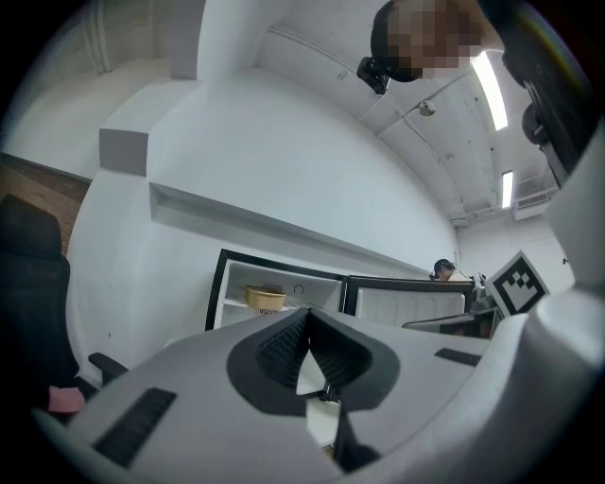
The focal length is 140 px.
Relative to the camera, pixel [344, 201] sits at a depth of 0.95 m.
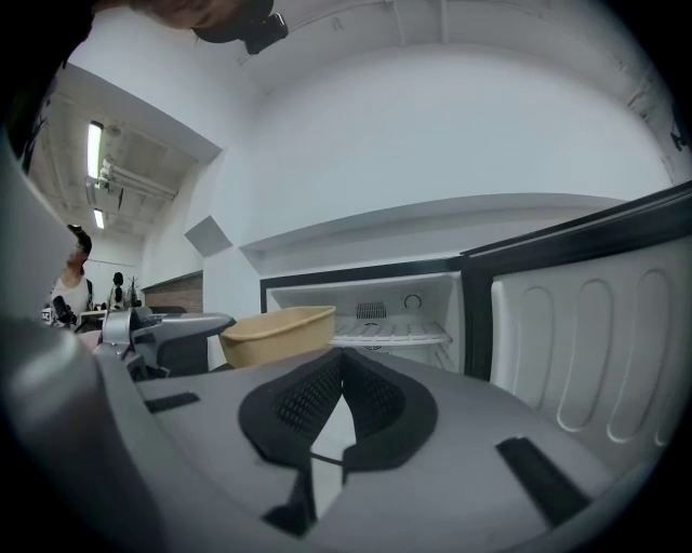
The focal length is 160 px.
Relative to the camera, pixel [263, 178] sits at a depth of 0.77 m.
